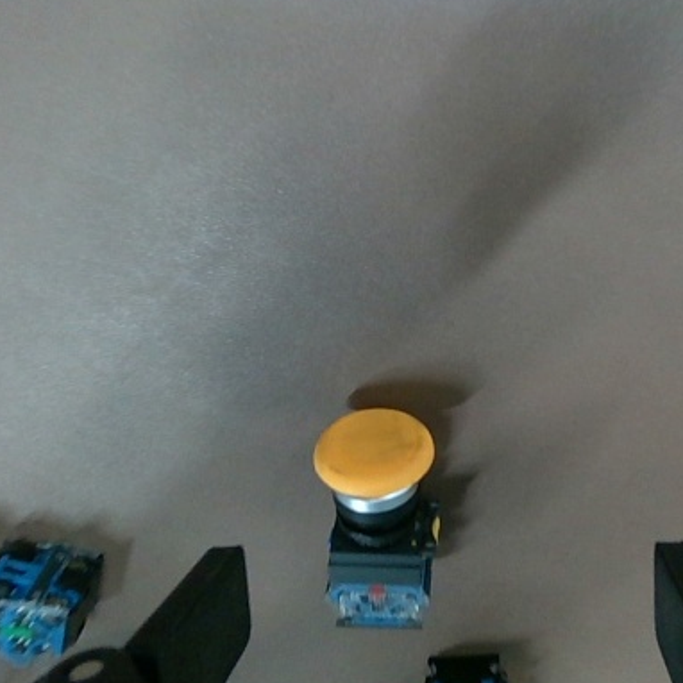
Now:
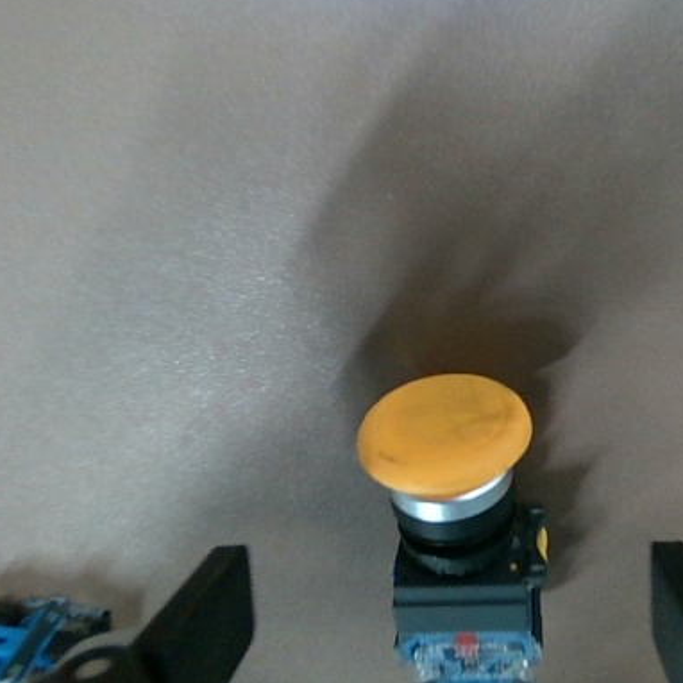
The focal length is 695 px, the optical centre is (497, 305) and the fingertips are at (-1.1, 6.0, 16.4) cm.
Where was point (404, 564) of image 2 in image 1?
[339, 537]
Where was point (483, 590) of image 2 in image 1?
[392, 558]
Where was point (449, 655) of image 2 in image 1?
[364, 600]
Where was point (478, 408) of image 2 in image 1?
[398, 438]
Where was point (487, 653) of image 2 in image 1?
[390, 600]
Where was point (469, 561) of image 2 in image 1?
[384, 538]
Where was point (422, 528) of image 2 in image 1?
[353, 515]
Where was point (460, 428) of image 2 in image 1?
[385, 452]
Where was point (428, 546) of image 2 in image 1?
[356, 527]
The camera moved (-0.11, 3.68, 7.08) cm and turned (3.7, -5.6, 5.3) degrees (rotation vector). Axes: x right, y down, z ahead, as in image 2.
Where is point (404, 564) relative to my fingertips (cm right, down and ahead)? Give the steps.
In image 1: (339, 537)
Lens distortion: small
Corrected for the turn = (339, 537) rotated by (-3.7, 5.6, -5.3) degrees = (430, 595)
Parallax in y = 595 - 564 = 31 px
Pixels from centre = 595 - 305 = 290 px
Depth = (focal length · move down - pixels from centre · move ahead) / parallax = (695 · 3.68 - 290 · 7.08) / 31 = (2557.6 - 2053.2) / 31 = 504.4 / 31 = 16.3 cm
Right of the camera = (x - centre x) · depth / focal length = (404 - 497) · 16.3 / 695 = -2.2 cm
Down from the camera = (y - centre y) · depth / focal length = (564 - 305) · 16.3 / 695 = 6.1 cm
From the fingertips = (right, down, depth) - fingertips = (-2.2, 6.1, 16.3) - (-1.1, 6.0, 16.4) = (-1.1, 0.1, -0.1) cm
Would closing now pinch that exact spot? yes
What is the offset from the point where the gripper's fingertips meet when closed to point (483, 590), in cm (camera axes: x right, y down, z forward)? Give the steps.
In image 1: (392, 558)
Lens distortion: small
Corrected for the turn = (392, 558) rotated by (-3.7, 5.6, -5.3) degrees = (485, 613)
Parallax in y = 613 - 590 = 23 px
Pixels from centre = 613 - 305 = 308 px
Depth = (focal length · move down - pixels from centre · move ahead) / parallax = (695 · 3.68 - 308 · 7.08) / 23 = (2557.6 - 2180.64) / 23 = 376.96 / 23 = 16.4 cm
Right of the camera = (x - centre x) · depth / focal length = (483 - 497) · 16.4 / 695 = -0.3 cm
Down from the camera = (y - centre y) · depth / focal length = (590 - 305) · 16.4 / 695 = 6.7 cm
From the fingertips = (right, down, depth) - fingertips = (-0.3, 6.7, 16.4) - (-1.1, 6.0, 16.4) = (0.8, 0.7, 0.0) cm
Would closing now pinch that exact spot? yes
